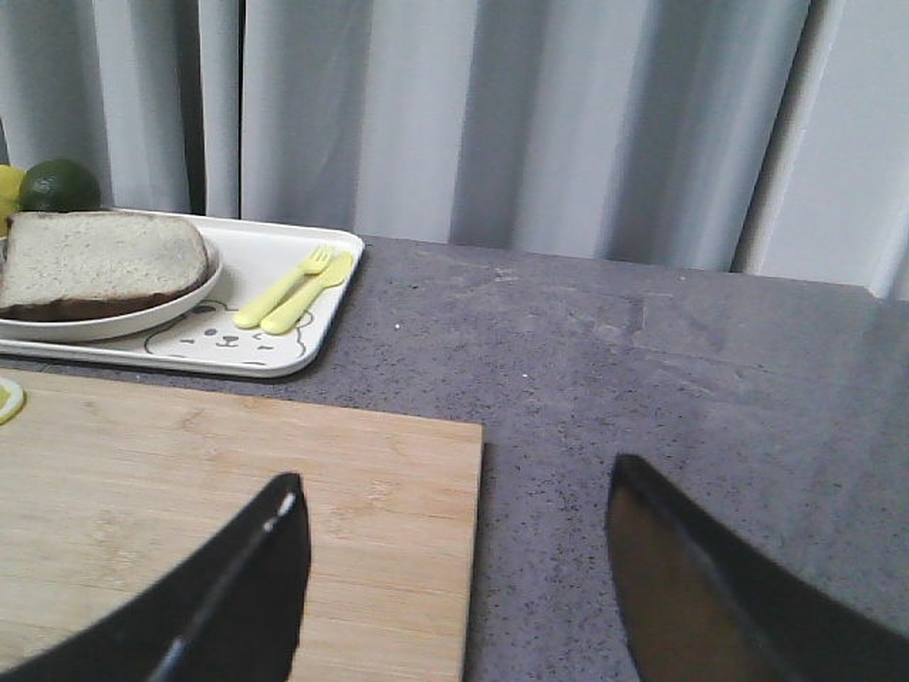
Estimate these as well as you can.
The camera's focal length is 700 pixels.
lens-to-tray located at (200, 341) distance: 52 cm
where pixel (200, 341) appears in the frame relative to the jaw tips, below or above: above
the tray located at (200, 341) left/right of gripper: left
